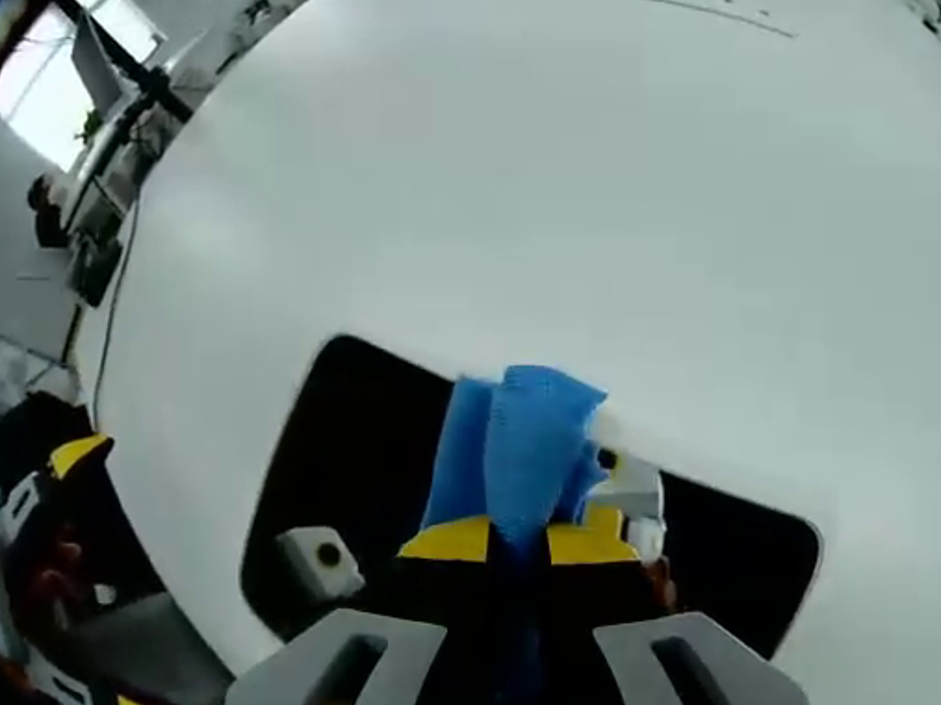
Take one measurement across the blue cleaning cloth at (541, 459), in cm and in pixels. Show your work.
Physical size ≈ 5.2 cm
Edge pixels: (441, 438), (604, 473)
Size in pixels = √((604 - 441)² + (473 - 438)²) = 167 px
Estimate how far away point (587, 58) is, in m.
0.199
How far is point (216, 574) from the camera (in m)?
0.156
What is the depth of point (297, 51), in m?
0.332
